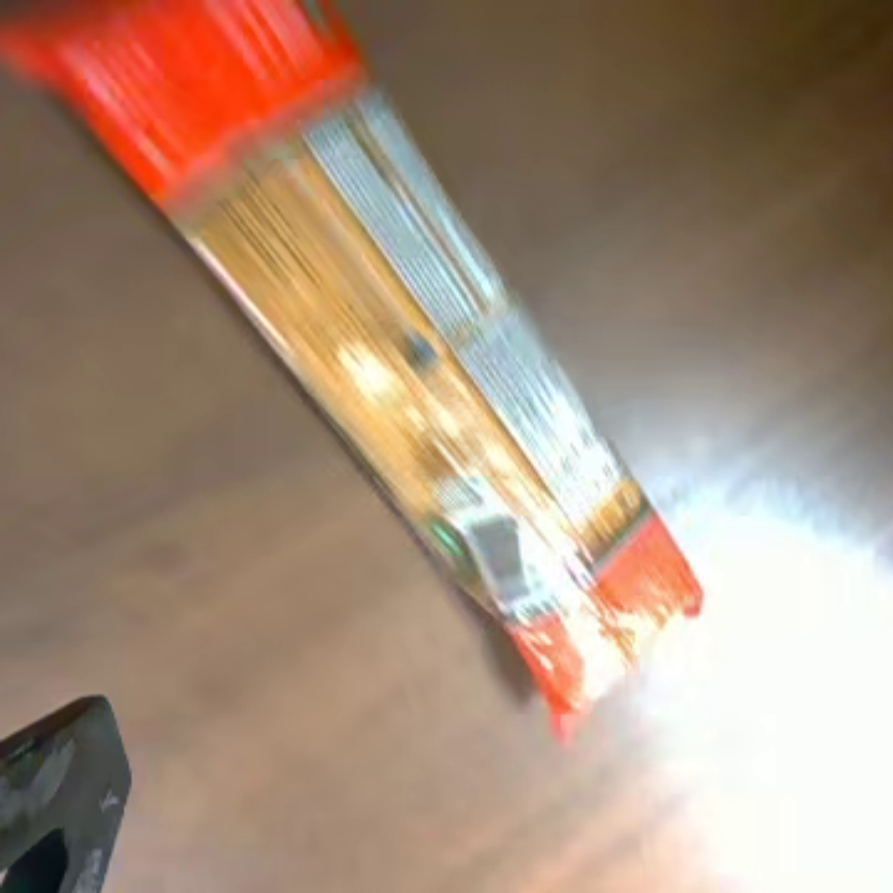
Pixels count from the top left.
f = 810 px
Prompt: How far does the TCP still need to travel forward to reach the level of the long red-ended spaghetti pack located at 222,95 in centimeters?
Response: 18.4cm

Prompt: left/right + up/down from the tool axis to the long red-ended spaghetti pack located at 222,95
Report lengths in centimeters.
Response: 9.9cm to the left / 6.7cm up

